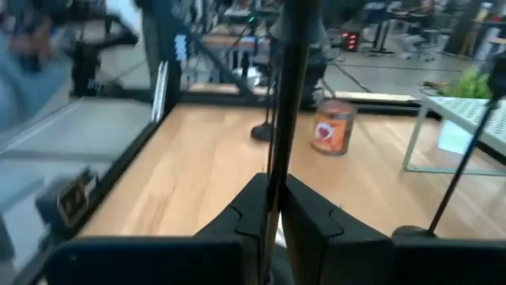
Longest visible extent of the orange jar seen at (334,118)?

Looks like 11.1 cm.

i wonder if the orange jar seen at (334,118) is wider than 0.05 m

Yes

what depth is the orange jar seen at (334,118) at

47.4 cm or so.

